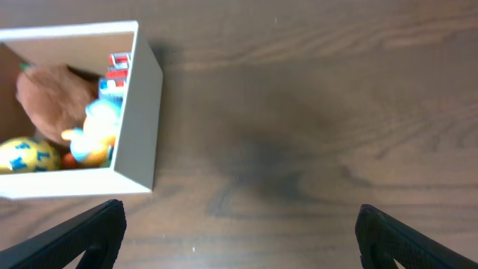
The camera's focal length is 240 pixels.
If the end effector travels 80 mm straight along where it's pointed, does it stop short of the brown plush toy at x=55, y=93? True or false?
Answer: True.
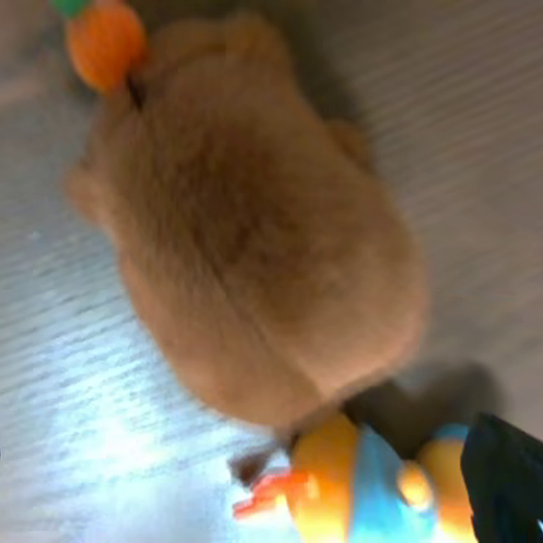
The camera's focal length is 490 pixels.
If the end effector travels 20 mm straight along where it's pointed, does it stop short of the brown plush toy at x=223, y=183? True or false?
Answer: True.
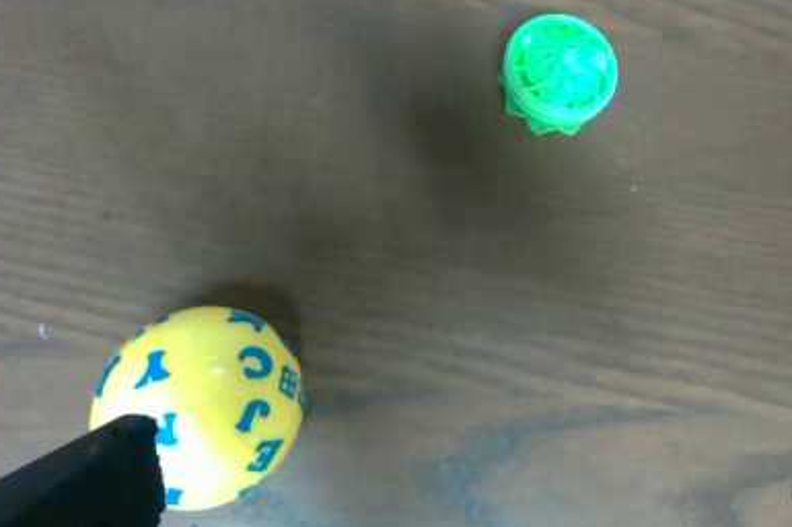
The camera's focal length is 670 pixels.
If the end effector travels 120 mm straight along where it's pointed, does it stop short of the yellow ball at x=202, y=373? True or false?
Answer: False.
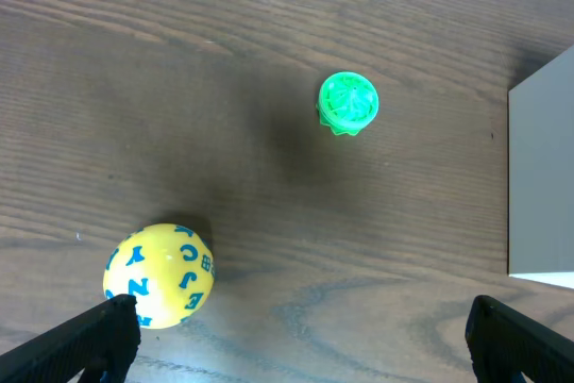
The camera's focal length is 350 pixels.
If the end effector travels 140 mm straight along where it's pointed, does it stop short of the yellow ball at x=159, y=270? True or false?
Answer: False.
